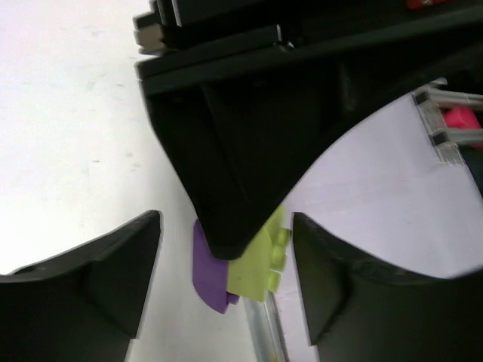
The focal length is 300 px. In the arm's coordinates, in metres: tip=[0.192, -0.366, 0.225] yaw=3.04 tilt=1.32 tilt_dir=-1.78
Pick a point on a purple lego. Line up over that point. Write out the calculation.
Purple lego: pixel (210, 271)
Spot straight below the gripper: (225, 217)
Gap right in the picture: about -0.003 m
Gap up in the picture: about -0.024 m
Picture right, in the arm's axes = (cos(yaw), sin(yaw)) = (cos(3.04), sin(3.04)) = (-0.995, 0.101)
Picture up, in the arm's axes = (-sin(yaw), cos(yaw)) = (-0.101, -0.995)
Move = gap right * picture right + gap up * picture up = -0.003 * (-0.995, 0.101) + (-0.024) * (-0.101, -0.995) = (0.005, 0.024) m
Goal = tip + move = (0.192, -0.366) + (0.005, 0.024) = (0.197, -0.342) m
Distance to move = sqrt(0.005^2 + 0.024^2) = 0.025 m
Lined up before moving (within 0.02 m)? 0.025 >= 0.02, so no
